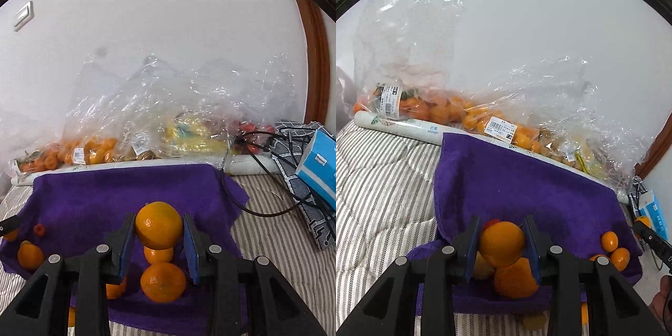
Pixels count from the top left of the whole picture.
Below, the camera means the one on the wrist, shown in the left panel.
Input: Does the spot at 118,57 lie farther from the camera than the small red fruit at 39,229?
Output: Yes
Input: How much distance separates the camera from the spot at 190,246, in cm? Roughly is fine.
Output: Maybe 9 centimeters.
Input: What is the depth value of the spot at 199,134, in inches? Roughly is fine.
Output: Around 10 inches.
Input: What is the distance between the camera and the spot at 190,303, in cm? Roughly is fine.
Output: 12 centimeters.
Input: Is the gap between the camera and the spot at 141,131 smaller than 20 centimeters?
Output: No
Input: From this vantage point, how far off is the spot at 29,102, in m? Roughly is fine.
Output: Its depth is about 0.33 meters.
